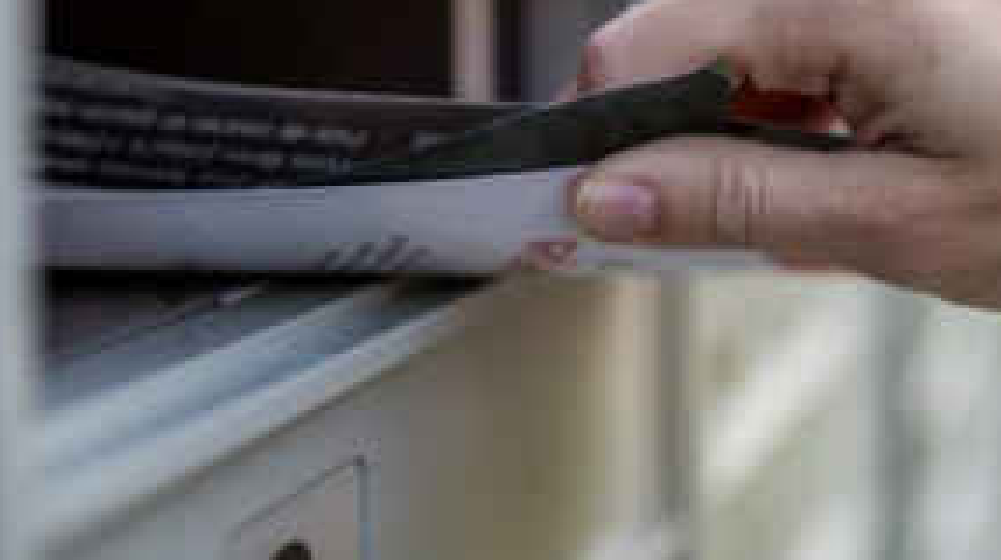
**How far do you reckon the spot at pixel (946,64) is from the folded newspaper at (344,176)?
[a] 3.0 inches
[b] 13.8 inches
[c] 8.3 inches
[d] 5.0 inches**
[d] 5.0 inches

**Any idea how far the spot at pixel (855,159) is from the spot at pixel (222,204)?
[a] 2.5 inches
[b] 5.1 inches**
[b] 5.1 inches

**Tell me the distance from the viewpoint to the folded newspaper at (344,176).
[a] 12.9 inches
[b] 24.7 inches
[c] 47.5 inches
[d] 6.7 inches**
[b] 24.7 inches

